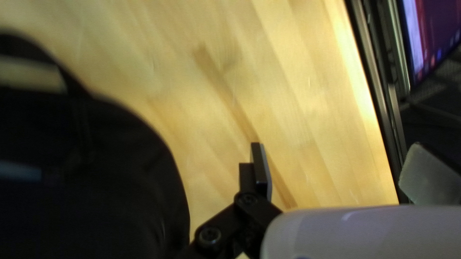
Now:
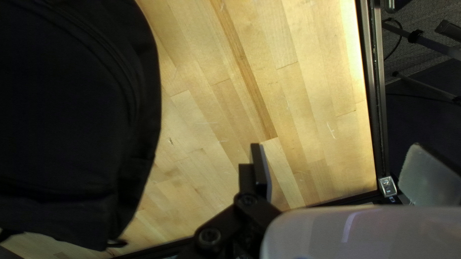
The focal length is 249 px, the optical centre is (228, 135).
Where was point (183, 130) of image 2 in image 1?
[199, 211]
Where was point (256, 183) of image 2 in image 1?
on the gripper
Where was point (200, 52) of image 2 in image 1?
[213, 140]
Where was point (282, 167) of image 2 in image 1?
hidden
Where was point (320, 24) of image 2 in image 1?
[333, 104]
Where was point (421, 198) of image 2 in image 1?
on the gripper
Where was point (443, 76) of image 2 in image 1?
[452, 99]
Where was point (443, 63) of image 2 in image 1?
[450, 87]
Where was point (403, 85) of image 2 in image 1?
[412, 112]
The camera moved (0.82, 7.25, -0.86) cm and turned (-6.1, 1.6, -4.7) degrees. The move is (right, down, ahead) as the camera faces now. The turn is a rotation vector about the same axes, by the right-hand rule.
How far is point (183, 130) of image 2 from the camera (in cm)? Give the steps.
In image 1: (199, 211)
Lens distortion: small
With the camera's turn undone = (199, 211) rotated by (6.1, -1.6, 4.7) degrees = (188, 180)
Parallax in y = 180 − 130 = 50 px
Pixels from centre = 180 − 135 = 45 px
Depth = (focal length × move down − pixels from centre × move ahead) / parallax = (249 × 7.25 − 45 × (-0.86)) / 50 = (1805.25 − (-38.7)) / 50 = 1843.95 / 50 = 36.9 cm
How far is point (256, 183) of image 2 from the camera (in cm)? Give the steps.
In image 1: it moves with the camera, so can't triangulate
Depth by eye ≈ 10.9 cm
